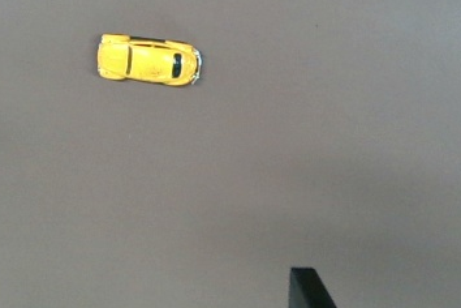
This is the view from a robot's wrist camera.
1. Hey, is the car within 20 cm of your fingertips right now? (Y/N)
N
